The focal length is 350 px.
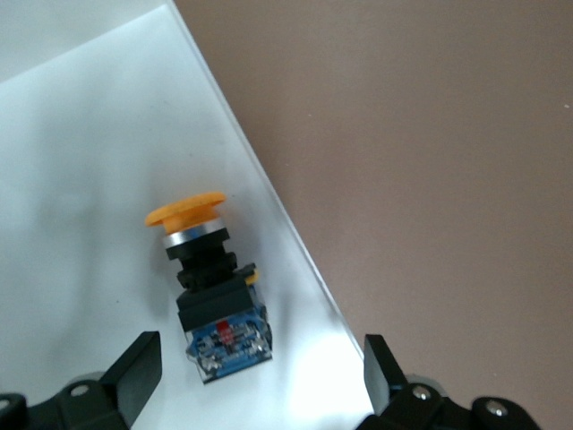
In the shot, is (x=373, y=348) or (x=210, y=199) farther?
(x=210, y=199)

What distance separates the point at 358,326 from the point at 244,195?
261mm

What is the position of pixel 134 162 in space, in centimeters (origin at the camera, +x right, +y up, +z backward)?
(-8.0, 2.8, -18.0)

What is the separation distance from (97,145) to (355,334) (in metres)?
0.316

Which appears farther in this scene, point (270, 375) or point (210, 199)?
point (270, 375)

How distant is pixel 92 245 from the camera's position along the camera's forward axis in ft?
0.581

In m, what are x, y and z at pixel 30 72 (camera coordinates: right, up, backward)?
(-0.135, 0.075, -0.180)

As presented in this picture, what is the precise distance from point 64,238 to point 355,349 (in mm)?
163

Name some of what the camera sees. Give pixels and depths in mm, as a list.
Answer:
- button (207, 287): 151 mm

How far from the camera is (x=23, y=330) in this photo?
17.4 cm

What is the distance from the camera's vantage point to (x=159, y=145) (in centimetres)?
18.2

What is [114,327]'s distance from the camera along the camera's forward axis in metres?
0.177

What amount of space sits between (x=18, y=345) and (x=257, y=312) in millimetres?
127

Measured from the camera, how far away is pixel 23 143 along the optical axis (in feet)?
0.583

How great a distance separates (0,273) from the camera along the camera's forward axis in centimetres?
17.4

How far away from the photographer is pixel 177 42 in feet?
0.607

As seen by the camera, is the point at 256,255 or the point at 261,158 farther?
the point at 261,158

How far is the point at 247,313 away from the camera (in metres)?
0.149
